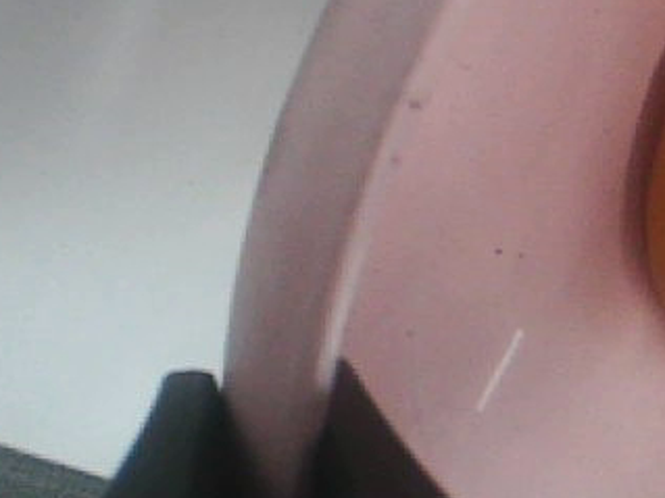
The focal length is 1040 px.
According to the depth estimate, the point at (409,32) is 0.09 m from the camera.
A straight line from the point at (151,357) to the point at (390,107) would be 0.18 m long.
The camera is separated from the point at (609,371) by 0.18 m.
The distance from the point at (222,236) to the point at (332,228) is 0.16 m.
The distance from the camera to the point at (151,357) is 0.25 m.
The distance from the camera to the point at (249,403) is 0.10 m.
